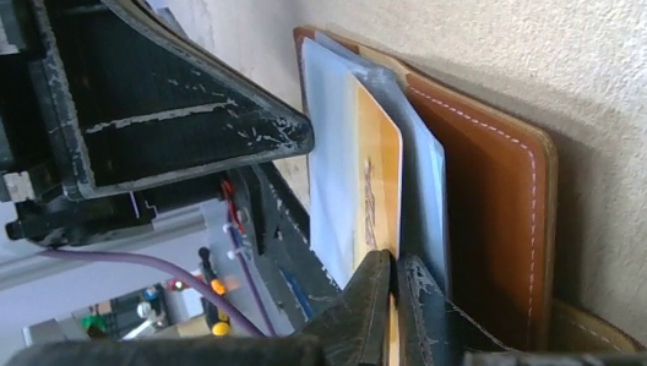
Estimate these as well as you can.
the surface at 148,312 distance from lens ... 167.5 cm
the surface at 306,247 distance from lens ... 32.0 cm
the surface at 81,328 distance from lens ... 119.4 cm
